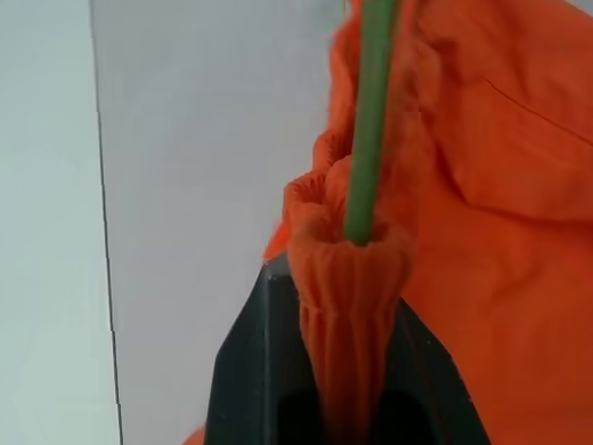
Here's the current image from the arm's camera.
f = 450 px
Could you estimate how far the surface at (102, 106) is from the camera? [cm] 36.9 cm
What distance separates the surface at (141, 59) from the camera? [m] 0.367 m
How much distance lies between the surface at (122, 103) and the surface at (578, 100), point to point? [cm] 31.0 cm
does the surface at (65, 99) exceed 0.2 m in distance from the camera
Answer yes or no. Yes
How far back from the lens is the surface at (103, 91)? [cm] 37.3 cm
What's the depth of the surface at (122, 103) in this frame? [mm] 361 mm
